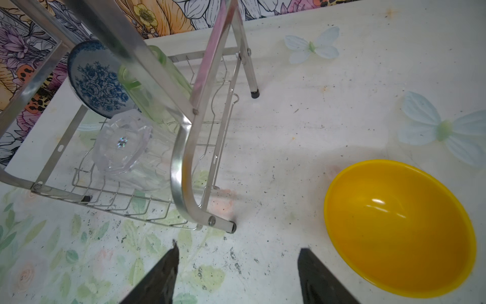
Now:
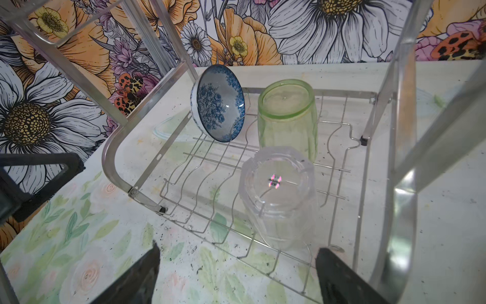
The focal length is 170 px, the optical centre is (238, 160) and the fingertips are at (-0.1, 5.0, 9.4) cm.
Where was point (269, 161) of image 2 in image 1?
[116, 126]
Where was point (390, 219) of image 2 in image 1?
[176, 146]
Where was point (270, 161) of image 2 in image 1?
[116, 126]
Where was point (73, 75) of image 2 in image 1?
out of view
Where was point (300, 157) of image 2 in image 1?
[137, 116]
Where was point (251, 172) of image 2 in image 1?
[104, 139]
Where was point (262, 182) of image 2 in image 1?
[113, 145]
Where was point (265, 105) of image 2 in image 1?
[125, 75]
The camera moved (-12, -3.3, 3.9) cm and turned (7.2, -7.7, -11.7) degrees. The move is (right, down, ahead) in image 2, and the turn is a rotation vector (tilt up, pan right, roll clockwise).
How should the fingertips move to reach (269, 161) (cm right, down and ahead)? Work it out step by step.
Same point in image 1: (116, 126)
Lens distortion: small
Without the rotation = (116, 126) rotated by (-7.2, 7.7, 11.7) degrees = (156, 130)
Shift in x = 156 - 269 = -113 px
Pixels from centre = 156 - 238 = -82 px
Depth = (focal length × move right - pixels from centre × move ahead) / shift = (170 × (-12) - (-82) × 3.9) / (-113) = (-2040 - (-319.8)) / (-113) = -1720.2 / (-113) = 15.2 cm
Right of the camera = (x - centre x) × depth / focal length = (269 - 238) × 15.2 / 170 = 2.8 cm
Down from the camera = (y - centre y) × depth / focal length = (161 - 160) × 15.2 / 170 = 0.1 cm
From the fingertips = (right, down, depth) - fingertips = (2.8, 0.1, 15.2) - (-0.1, 5.0, 9.4) = (2.9, -4.9, 5.8) cm
Between the fingers? no
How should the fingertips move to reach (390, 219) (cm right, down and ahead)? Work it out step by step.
Same point in image 1: (176, 146)
Lens distortion: small
Without the rotation = (176, 146) rotated by (-7.2, 7.7, 11.7) degrees = (203, 158)
Shift in x = 203 - 390 = -187 px
Pixels from centre = 203 - 238 = -35 px
Depth = (focal length × move right - pixels from centre × move ahead) / shift = (170 × (-12) - (-35) × 3.9) / (-187) = (-2040 - (-136.5)) / (-187) = -1903.5 / (-187) = 10.2 cm
Right of the camera ≈ 9.2 cm
Down from the camera ≈ 3.2 cm
From the fingertips = (right, down, depth) - fingertips = (9.2, 3.2, 10.2) - (-0.1, 5.0, 9.4) = (9.3, -1.8, 0.8) cm
Between the fingers? no
